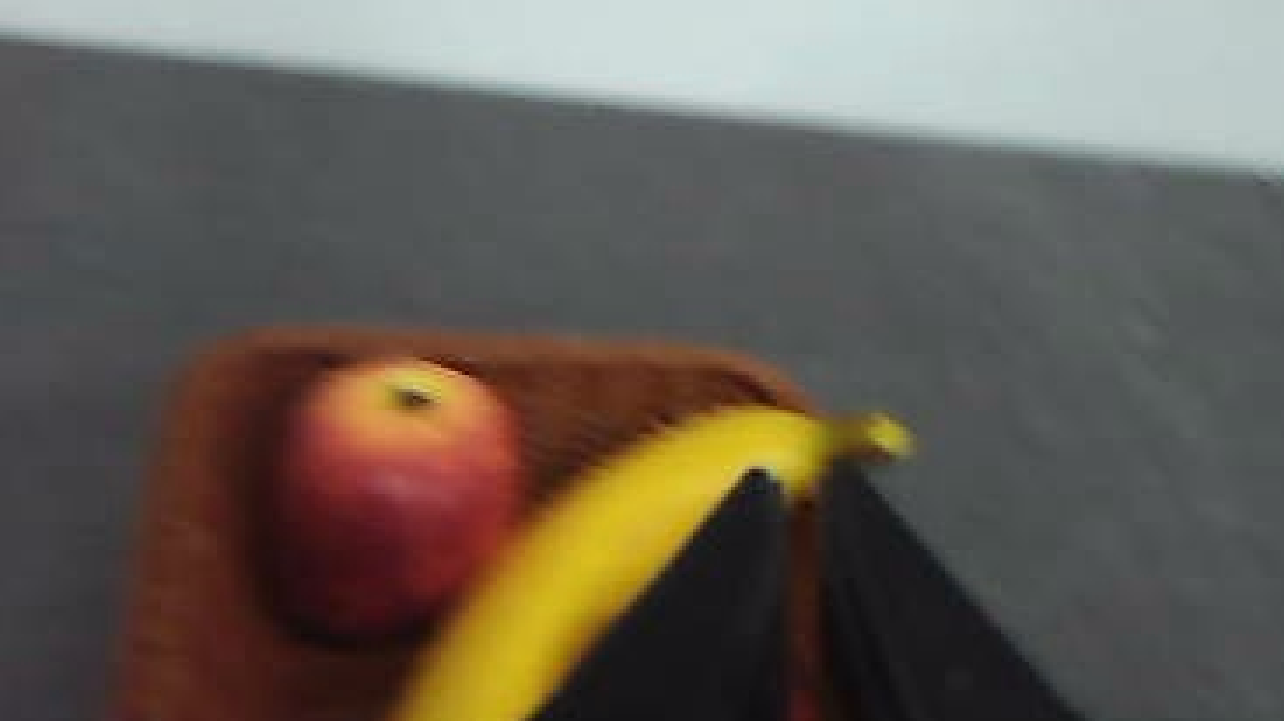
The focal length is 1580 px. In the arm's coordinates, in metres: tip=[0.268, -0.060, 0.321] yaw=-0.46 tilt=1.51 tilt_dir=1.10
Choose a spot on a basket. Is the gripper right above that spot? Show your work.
Basket: pixel (194, 694)
Spot straight below the gripper: below the picture
Error right in the picture: about -0.097 m
Error up in the picture: about 0.192 m
Picture right, in the arm's axes = (cos(yaw), sin(yaw)) = (cos(-0.46), sin(-0.46)) = (0.896, -0.444)
Picture up, in the arm's axes = (-sin(yaw), cos(yaw)) = (0.444, 0.896)
Move = error right * picture right + error up * picture up = -0.097 * (0.896, -0.444) + 0.192 * (0.444, 0.896) = (-0.002, 0.215) m
New position = tip + move = (0.268, -0.060) + (-0.002, 0.215) = (0.266, 0.155) m
Length of the move = sqrt((-0.002)^2 + 0.215^2) = 0.215 m
Lined up (within 0.02 m)? 0.215 >= 0.02, so no
